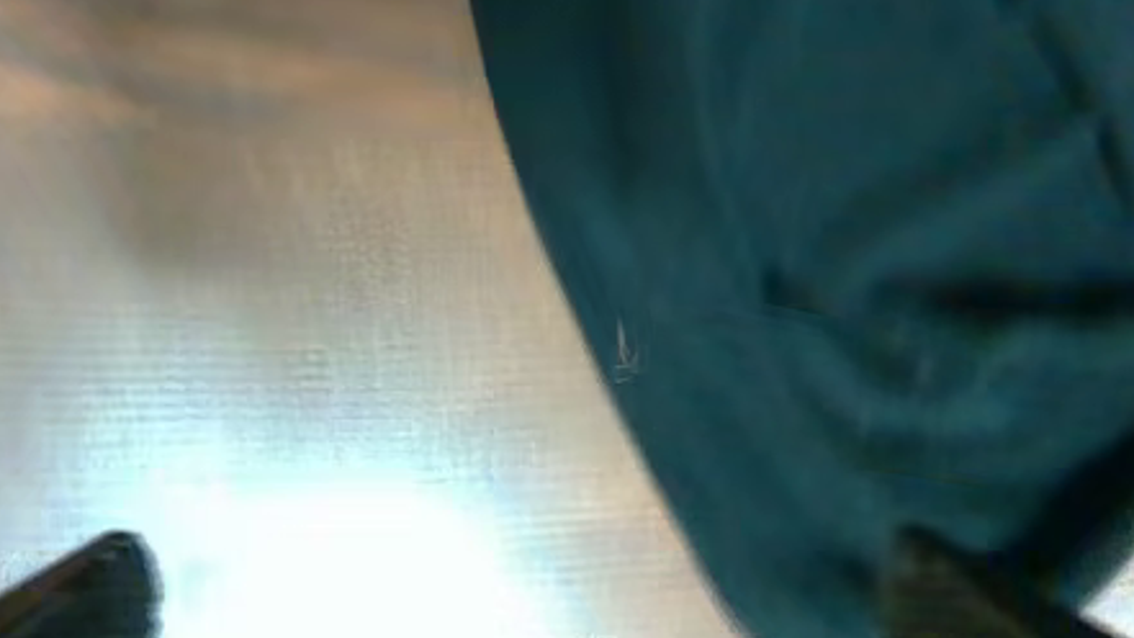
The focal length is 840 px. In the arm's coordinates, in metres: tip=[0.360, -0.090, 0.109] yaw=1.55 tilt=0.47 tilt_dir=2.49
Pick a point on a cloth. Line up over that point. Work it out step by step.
Cloth: at (901, 42)
Where the gripper would land: (359, 369)
Error right in the image ≈ 0.156 m
Error up in the image ≈ 0.089 m
Image right, in the arm's axes = (cos(yaw), sin(yaw)) = (cos(1.55), sin(1.55)) = (0.021, 1.000)
Image up, in the arm's axes = (-sin(yaw), cos(yaw)) = (-1.000, 0.021)
Move = error right × image right + error up × image up = 0.156 × (0.021, 1.000) + 0.089 × (-1.000, 0.021) = (-0.086, 0.158) m
Target = tip + move = (0.360, -0.090) + (-0.086, 0.158) = (0.274, 0.068) m
Distance to move = √((-0.086)² + 0.158²) = 0.180 m
Lined up to begin with (within 0.02 m)? 0.180 ≥ 0.02, so no
